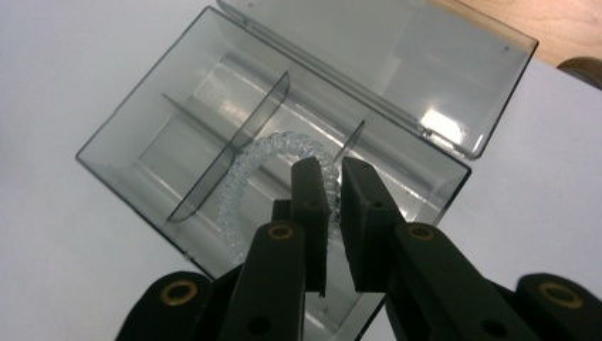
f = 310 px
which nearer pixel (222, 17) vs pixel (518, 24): pixel (222, 17)
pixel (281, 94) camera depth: 21.1 centimeters
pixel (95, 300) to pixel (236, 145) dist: 13.7 centimeters
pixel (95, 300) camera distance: 20.0 centimeters
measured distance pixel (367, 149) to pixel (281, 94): 6.9 centimeters
